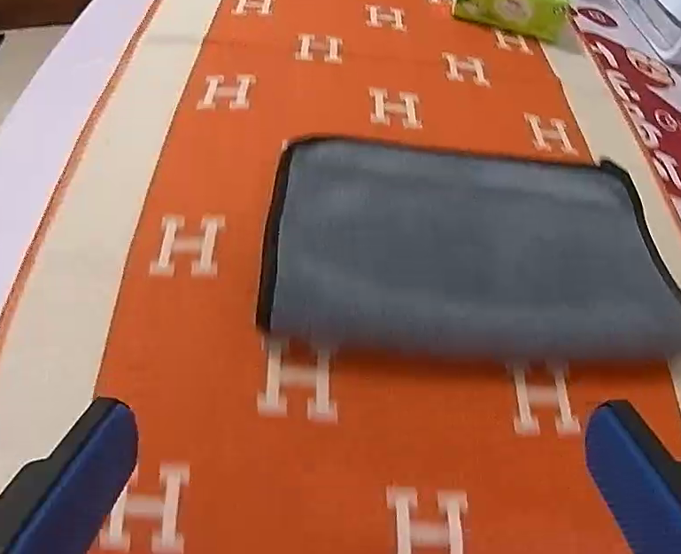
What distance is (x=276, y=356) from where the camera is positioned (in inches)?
12.45

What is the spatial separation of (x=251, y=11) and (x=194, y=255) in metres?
0.340

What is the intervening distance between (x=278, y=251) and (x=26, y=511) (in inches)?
10.23

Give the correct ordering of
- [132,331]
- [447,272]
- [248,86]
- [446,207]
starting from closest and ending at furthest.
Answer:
[132,331] → [447,272] → [446,207] → [248,86]

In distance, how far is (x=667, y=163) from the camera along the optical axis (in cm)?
47.4

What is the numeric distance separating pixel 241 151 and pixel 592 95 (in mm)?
379

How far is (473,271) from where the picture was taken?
34.9 centimetres

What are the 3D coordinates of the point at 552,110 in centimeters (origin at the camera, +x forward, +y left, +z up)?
(49.4, -21.0, 16.4)

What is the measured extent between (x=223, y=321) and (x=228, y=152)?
0.497ft

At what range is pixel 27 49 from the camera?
5.685ft

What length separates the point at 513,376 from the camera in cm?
32.2

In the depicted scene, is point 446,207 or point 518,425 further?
point 446,207

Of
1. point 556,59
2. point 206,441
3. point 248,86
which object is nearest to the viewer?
point 206,441

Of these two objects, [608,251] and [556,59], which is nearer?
[608,251]

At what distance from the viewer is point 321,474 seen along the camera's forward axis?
27.8 centimetres

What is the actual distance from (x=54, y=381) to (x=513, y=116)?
0.438 meters

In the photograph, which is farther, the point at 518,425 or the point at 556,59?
the point at 556,59

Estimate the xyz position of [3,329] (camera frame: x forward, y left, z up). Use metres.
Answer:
(0.304, 0.218, -0.036)

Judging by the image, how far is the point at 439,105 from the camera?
47.5 cm

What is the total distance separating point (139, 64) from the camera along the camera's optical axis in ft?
1.557

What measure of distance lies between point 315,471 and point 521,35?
54.7cm

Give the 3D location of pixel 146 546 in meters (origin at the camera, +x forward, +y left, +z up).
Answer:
(0.244, 0.100, -0.139)

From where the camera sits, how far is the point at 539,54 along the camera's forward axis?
561 millimetres
